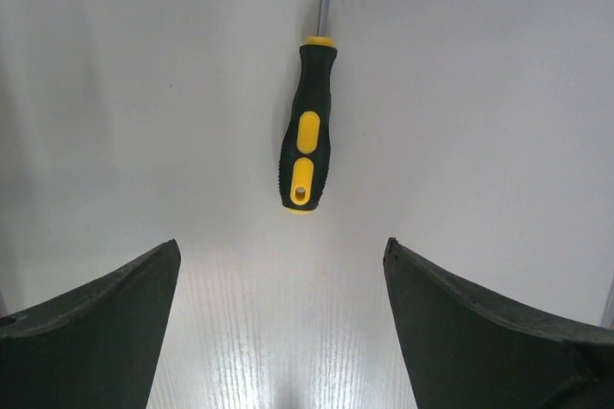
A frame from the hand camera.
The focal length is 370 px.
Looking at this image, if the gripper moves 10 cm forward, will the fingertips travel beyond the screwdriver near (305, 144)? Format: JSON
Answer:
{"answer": true}
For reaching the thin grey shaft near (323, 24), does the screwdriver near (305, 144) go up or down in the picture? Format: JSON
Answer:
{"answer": "up"}
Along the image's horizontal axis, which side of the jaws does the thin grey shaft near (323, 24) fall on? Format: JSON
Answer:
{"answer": "right"}
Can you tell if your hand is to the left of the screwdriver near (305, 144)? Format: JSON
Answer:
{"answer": true}
